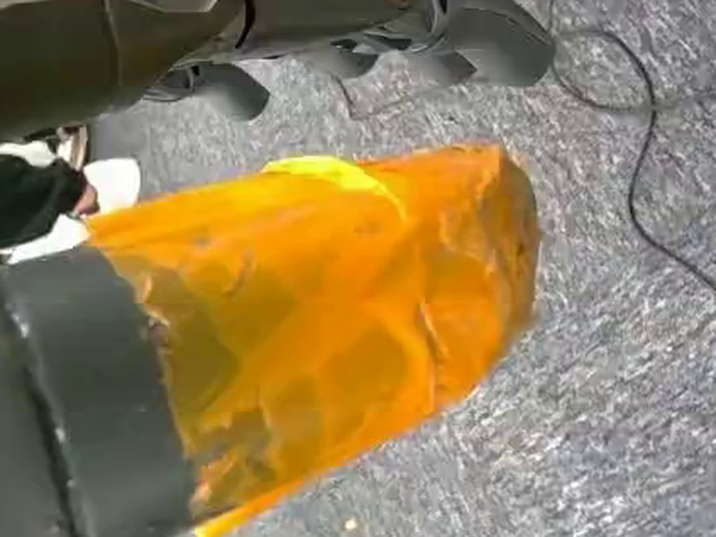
Looking at this photo, is the point at (371, 136) or the point at (691, 149) farther from where the picture was taken? Return JSON.

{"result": "point at (371, 136)"}

Work out whether the point at (635, 71) or the point at (398, 476) is the more distant one. Return JSON.

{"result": "point at (398, 476)"}

How far into the scene is the point at (405, 83), counting from the camera? Use centimetres. No need to be exact. Return JSON.

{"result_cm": 84}

i need the depth for the point at (540, 431)
Use centimetres. No need to be exact. Return JSON.

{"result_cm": 71}

Work out how far the point at (302, 88) is from the camera's viewpoint. Use centimetres. No need to be exact. Return JSON.

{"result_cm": 99}

Any idea how far the point at (371, 136) is from the point at (405, 83)? Use centimetres. No need to be exact. Return JSON.

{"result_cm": 8}

